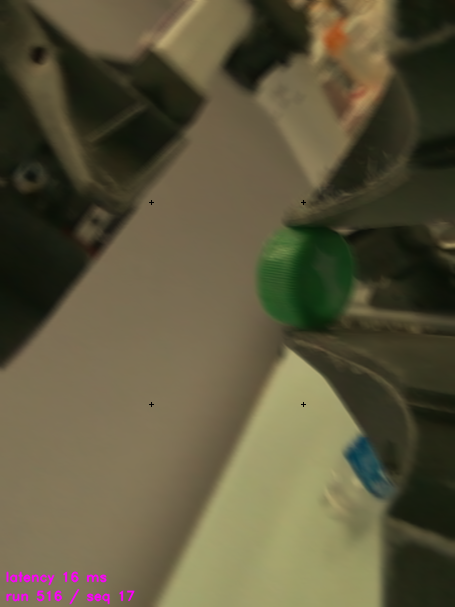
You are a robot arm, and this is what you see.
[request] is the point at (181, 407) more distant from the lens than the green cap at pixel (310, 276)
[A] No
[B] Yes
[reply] [B]
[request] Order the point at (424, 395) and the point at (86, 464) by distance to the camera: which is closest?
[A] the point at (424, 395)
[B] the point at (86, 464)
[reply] [A]
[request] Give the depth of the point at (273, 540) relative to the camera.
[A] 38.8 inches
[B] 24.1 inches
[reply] [B]
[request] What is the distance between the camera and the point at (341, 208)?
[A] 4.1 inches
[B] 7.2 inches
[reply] [A]
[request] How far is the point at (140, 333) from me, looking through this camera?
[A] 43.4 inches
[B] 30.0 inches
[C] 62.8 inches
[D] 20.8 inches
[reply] [B]
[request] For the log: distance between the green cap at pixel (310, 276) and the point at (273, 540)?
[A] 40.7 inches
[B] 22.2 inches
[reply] [B]
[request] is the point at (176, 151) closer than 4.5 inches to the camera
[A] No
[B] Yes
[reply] [A]
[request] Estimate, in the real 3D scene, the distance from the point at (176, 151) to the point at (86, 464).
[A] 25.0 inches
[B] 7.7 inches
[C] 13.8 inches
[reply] [A]
